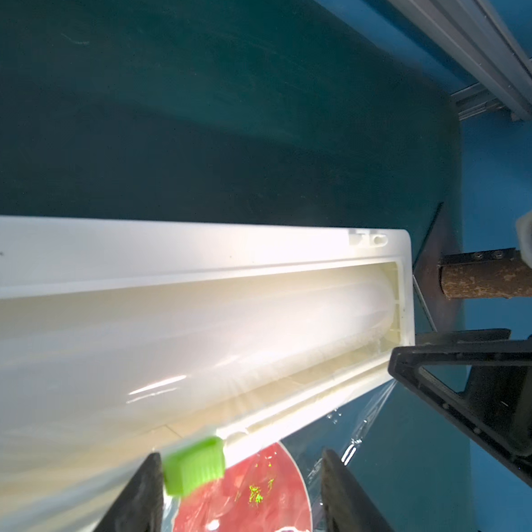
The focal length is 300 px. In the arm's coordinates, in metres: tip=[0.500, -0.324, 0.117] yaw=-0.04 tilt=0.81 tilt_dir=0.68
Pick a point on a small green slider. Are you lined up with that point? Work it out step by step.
Small green slider: at (193, 467)
Where the gripper would land, going straight down: (139, 377)
Error right in the image: about -0.007 m, ignoring height (the point only appears right of the landing spot because of the viewpoint)
Error up in the image: about -0.011 m
Image right, in the arm's axes = (cos(yaw), sin(yaw)) = (cos(-0.04), sin(-0.04)) = (0.999, -0.040)
Image up, in the arm's axes = (-sin(yaw), cos(yaw)) = (0.040, 0.999)
Move = error right * image right + error up * image up = -0.007 * (0.999, -0.040) + (-0.011) * (0.040, 0.999) = (-0.007, -0.011) m
Goal = tip + move = (0.500, -0.324) + (-0.007, -0.011) = (0.493, -0.335) m
Distance to move = sqrt((-0.007)^2 + (-0.011)^2) = 0.013 m
Lined up (within 0.02 m)? 0.013 < 0.02, so yes
